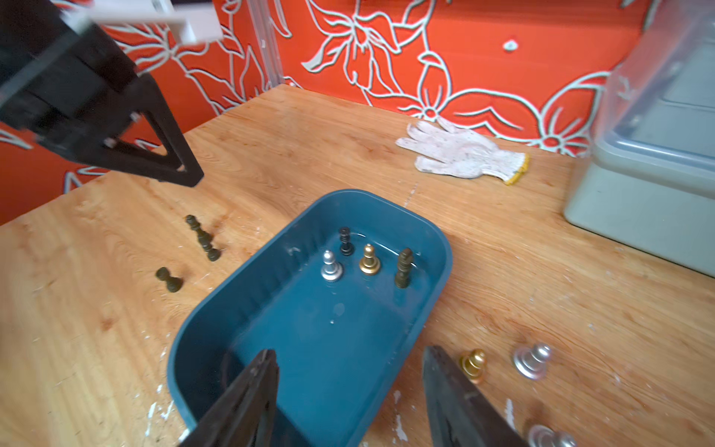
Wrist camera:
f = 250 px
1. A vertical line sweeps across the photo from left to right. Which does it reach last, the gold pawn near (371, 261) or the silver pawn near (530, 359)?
the silver pawn
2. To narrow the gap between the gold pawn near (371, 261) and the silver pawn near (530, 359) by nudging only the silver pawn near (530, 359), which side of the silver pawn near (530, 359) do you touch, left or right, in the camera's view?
right
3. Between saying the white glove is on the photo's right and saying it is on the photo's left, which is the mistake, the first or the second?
the second
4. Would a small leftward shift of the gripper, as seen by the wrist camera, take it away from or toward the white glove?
away from
